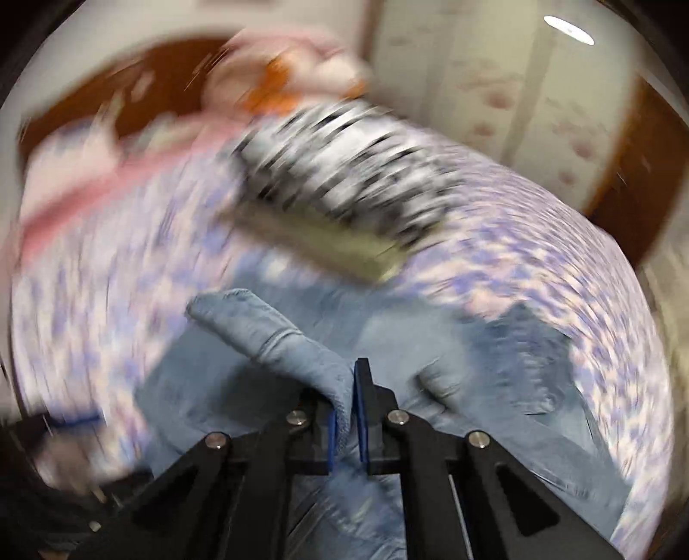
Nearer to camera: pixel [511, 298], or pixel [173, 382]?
pixel [173, 382]
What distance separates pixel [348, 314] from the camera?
~308 mm
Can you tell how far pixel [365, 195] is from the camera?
~279 mm
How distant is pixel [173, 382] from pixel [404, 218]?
~305 mm
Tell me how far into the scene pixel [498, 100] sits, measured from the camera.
~1221 mm
